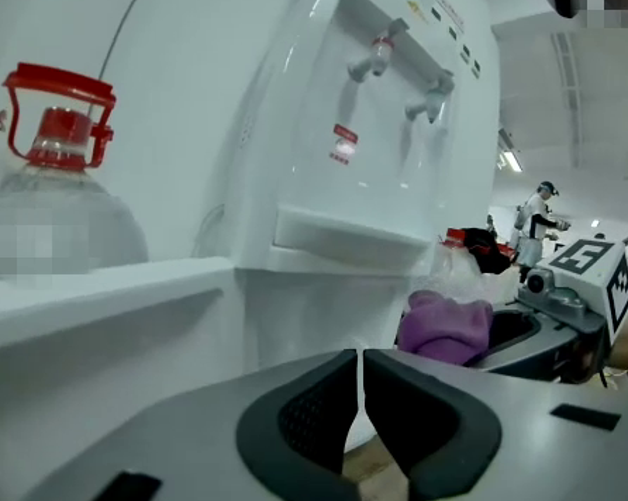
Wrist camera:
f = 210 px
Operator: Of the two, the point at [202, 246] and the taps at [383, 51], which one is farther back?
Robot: The point at [202, 246].
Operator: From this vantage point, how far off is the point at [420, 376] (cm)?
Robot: 6.9 cm.
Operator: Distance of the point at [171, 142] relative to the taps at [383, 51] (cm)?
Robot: 36.2 cm.
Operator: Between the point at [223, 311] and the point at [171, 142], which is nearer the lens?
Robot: The point at [223, 311].
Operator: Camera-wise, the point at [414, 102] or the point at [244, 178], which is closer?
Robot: The point at [244, 178].
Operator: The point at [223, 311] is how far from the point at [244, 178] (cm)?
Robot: 11.9 cm.
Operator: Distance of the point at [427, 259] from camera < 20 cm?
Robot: Nope.
